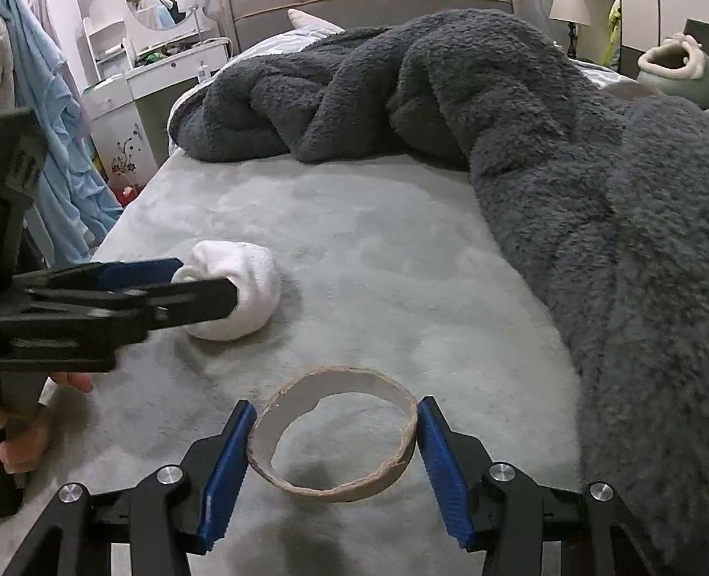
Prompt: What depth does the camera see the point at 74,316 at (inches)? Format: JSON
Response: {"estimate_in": 3.5}

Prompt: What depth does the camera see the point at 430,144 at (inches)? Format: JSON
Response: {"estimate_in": 12.4}

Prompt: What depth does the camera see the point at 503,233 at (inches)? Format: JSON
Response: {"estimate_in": 8.5}

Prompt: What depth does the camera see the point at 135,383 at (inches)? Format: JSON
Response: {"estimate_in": 6.6}

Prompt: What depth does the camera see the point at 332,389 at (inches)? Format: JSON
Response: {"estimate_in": 5.1}

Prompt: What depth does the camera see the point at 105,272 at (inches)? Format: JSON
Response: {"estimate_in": 7.0}

